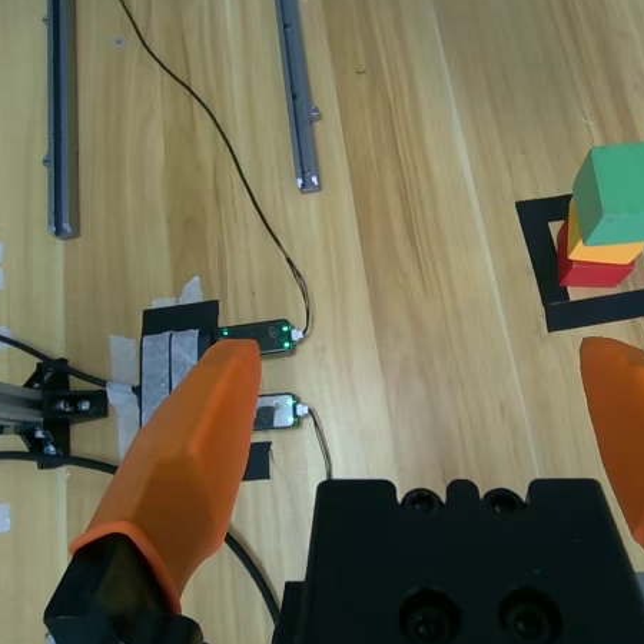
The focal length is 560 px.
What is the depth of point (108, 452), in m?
0.382
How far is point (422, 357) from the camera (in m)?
0.390
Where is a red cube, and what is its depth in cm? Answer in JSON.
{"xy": [586, 275], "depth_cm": 37.8}
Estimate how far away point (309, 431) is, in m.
0.381
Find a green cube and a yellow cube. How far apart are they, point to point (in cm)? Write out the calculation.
Green cube: pixel (626, 192), depth ~ 28.8 cm
Yellow cube: pixel (620, 254), depth ~ 34.2 cm
Difference in the image plane ~ 3.1 cm
Depth difference = 34.2 - 28.8 = 5.4 cm
Straight-line distance = sqrt(difference in the image plane**2 + depth difference**2) = sqrt(3.1**2 + 5.4**2) = 6.2 cm
